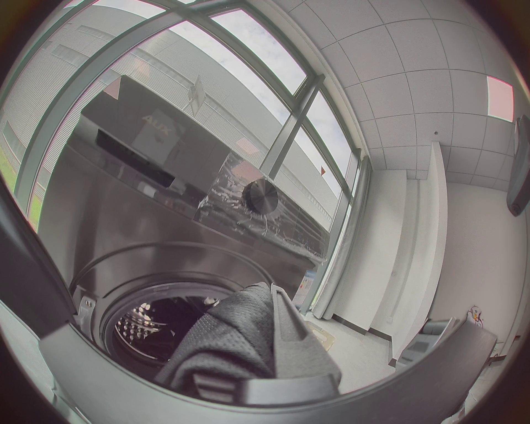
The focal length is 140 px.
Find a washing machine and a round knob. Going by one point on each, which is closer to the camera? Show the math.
Washing machine: pixel (157, 223), depth ≈ 15.5 cm
Round knob: pixel (260, 195), depth ≈ 22.3 cm
Depths: 15.5 < 22.3
Answer: washing machine
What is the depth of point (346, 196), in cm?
211.2
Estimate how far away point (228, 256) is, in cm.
22.3
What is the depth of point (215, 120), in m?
0.920
